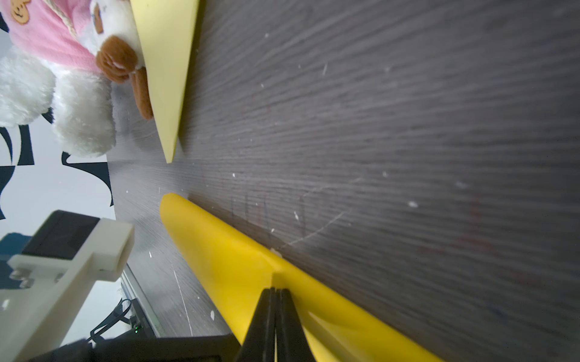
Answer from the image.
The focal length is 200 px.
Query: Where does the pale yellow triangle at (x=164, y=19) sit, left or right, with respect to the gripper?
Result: left
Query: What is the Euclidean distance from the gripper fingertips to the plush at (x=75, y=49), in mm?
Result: ~373mm
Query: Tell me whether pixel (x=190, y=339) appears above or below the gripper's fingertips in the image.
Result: below
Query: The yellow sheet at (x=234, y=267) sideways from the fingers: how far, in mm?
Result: left 27mm
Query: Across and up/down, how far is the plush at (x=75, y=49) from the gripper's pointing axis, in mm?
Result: left 263mm; up 115mm
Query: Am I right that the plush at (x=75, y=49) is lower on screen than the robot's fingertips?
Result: no
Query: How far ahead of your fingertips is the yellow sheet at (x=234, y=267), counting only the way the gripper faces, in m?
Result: ~0.023m
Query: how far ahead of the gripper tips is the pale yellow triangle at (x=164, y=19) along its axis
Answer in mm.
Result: ~104mm
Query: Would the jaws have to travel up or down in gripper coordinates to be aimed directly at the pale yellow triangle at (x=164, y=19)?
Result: up
